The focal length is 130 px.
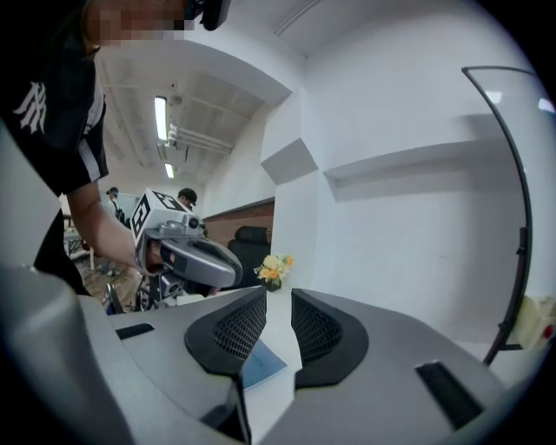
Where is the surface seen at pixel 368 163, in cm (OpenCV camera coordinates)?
(45.3, -30.2, 55.0)

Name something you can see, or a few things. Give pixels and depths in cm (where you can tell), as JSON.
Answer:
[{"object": "booklet", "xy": [261, 365]}, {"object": "flowers", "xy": [274, 268], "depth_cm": 58.3}]

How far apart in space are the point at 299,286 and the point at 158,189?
5949 millimetres

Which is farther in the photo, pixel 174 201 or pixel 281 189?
pixel 281 189

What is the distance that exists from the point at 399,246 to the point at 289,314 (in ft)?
1.96

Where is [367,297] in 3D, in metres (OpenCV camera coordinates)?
(0.474, 0.394, 0.564)

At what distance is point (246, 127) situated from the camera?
2021 millimetres

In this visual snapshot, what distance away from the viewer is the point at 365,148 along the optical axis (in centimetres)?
51.9

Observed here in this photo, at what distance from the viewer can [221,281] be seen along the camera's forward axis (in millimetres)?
125

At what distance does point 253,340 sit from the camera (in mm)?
82

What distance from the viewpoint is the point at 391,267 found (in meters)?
0.51

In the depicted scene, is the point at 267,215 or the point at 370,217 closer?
the point at 370,217

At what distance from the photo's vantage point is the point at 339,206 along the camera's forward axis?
76.9cm

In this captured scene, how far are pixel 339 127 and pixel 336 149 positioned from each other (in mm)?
161

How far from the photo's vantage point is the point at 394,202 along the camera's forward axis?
1.718 feet

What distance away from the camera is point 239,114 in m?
1.83

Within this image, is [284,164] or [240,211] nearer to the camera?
[284,164]

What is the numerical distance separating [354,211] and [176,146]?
11.647 ft
